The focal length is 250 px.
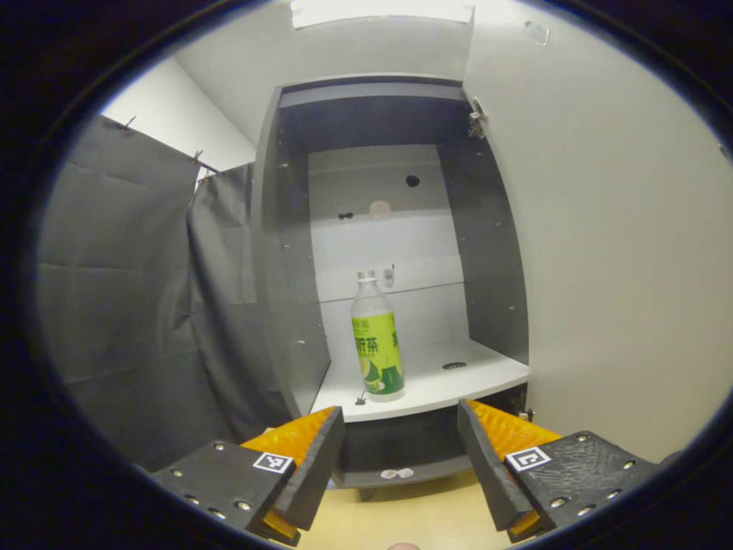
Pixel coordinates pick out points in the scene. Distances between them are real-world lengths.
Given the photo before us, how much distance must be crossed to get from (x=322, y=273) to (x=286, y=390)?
14.62 inches

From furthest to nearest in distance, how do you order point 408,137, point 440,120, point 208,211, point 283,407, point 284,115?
point 208,211
point 283,407
point 408,137
point 440,120
point 284,115

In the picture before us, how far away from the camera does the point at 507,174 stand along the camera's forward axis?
1.032ft

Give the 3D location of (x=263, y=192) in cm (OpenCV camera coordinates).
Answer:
(-14.4, -12.8, 29.8)

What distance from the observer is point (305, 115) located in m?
0.407

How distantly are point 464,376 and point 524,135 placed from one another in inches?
18.18

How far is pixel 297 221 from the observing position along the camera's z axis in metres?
0.484

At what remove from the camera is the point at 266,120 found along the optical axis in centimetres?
30.4

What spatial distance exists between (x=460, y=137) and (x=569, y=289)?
45.2 cm

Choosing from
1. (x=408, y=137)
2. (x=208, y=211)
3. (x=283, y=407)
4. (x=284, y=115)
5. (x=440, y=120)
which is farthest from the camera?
(x=208, y=211)

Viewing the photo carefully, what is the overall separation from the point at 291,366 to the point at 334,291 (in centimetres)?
31.0

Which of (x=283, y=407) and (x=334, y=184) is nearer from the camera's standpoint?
(x=334, y=184)

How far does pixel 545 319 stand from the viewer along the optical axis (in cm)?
28.0

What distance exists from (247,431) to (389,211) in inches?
47.45

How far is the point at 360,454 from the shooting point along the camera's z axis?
1.378ft

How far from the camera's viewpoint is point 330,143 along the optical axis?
1.922ft

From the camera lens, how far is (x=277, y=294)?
0.325 meters

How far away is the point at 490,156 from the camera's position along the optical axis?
36.2cm

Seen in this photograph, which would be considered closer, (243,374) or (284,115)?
(284,115)

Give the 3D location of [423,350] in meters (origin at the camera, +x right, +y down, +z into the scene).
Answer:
(0.140, 0.215, 0.576)

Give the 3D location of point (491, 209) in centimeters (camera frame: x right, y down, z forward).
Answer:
(23.5, -14.4, 40.9)

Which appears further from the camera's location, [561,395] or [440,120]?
[440,120]

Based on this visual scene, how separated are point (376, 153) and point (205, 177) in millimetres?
1071
